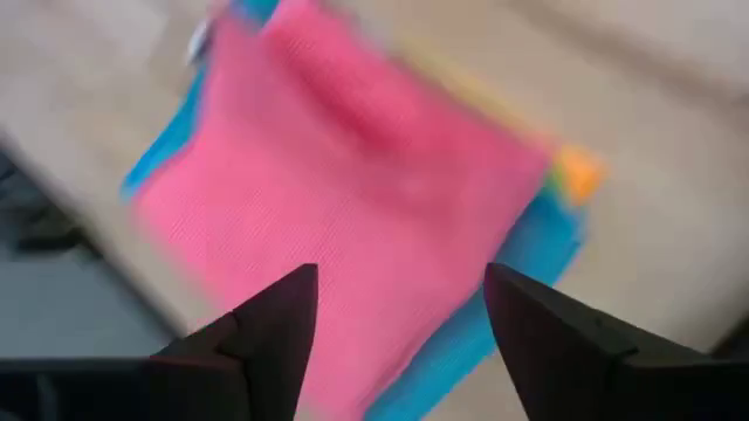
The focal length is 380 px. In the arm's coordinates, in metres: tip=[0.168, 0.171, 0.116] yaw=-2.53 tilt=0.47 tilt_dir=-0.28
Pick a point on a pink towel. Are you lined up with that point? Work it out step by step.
Pink towel: pixel (339, 171)
Where the gripper would land: (433, 258)
Offset right in the image ~ -0.044 m
Offset up in the image ~ 0.037 m
Image right, in the arm's axes = (cos(yaw), sin(yaw)) = (cos(-2.53), sin(-2.53)) = (-0.819, -0.574)
Image up, in the arm's axes = (-sin(yaw), cos(yaw)) = (0.574, -0.819)
Move = offset right * image right + offset up * image up = -0.044 * (-0.819, -0.574) + 0.037 * (0.574, -0.819) = (0.057, -0.005) m
New position = tip + move = (0.168, 0.171) + (0.057, -0.005) = (0.225, 0.166) m
Distance to move = sqrt(0.057**2 + (-0.005)**2) = 0.057 m
Lined up (within 0.02 m)? 0.057 >= 0.02, so no
